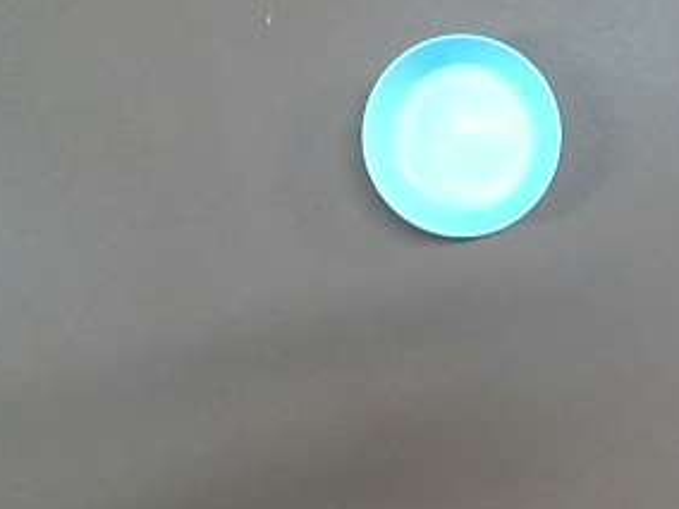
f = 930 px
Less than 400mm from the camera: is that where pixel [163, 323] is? no
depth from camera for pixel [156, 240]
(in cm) 64.8cm
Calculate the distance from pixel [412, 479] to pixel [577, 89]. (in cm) 28.4cm
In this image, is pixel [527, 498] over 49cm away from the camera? yes
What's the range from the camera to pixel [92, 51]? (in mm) 645mm
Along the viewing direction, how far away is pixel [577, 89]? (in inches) 23.2in
